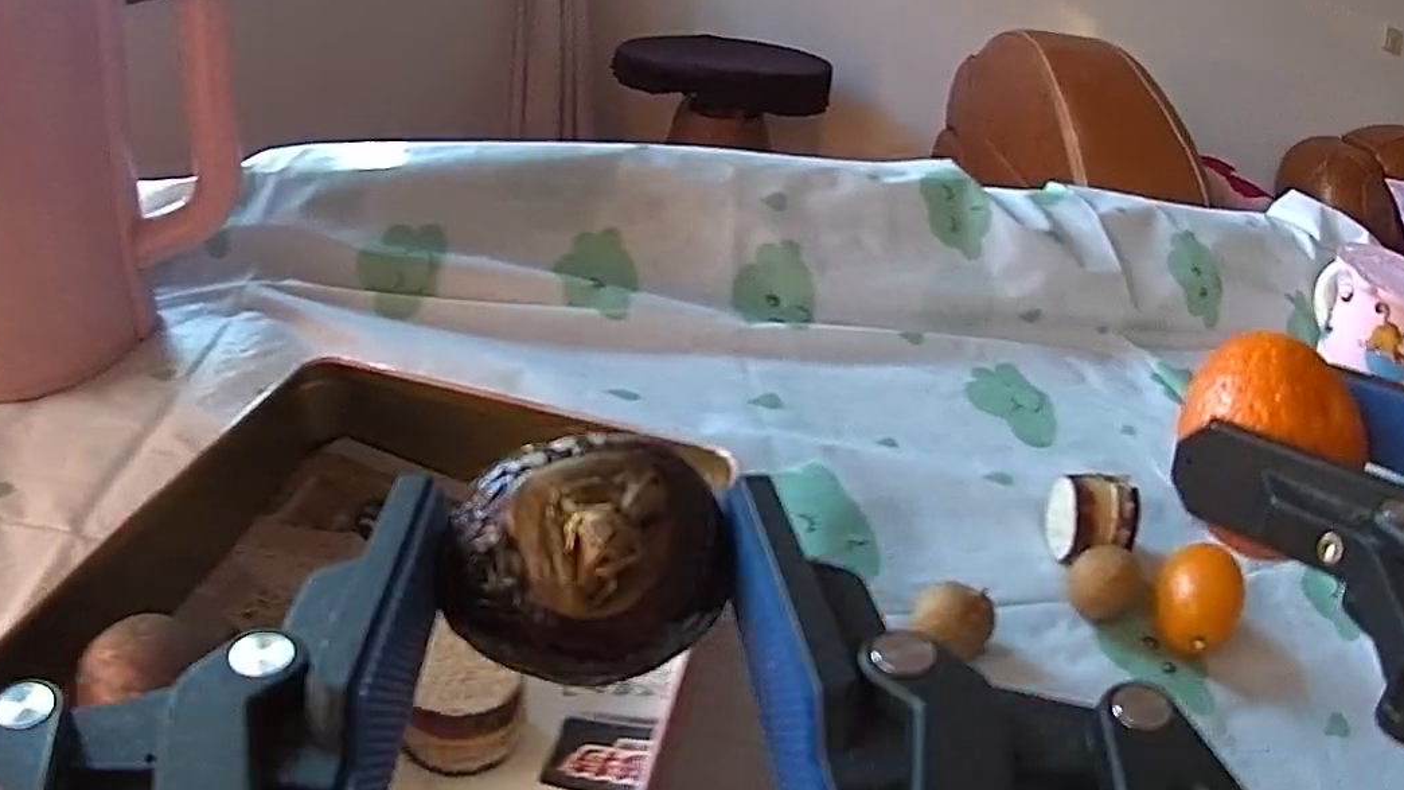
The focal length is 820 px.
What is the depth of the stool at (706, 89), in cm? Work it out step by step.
Actual size ≈ 54.7 cm
Opposite edges: (619, 82), (828, 100)
Size in pixels = √((828 − 619)² + (100 − 82)²) = 210 px
Depth = focal length × actual size ÷ size in pixels = 820 × 54.7 ÷ 210 = 213.6 cm
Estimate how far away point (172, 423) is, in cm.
30.1
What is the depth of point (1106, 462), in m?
0.301
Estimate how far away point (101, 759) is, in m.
0.061
